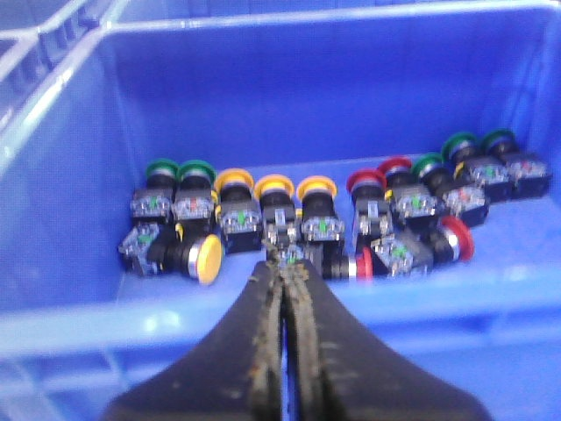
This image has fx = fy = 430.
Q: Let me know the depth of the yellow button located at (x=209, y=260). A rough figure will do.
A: 34cm
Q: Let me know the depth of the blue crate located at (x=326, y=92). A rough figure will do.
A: 42cm
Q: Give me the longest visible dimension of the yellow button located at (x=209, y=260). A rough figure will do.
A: 4cm
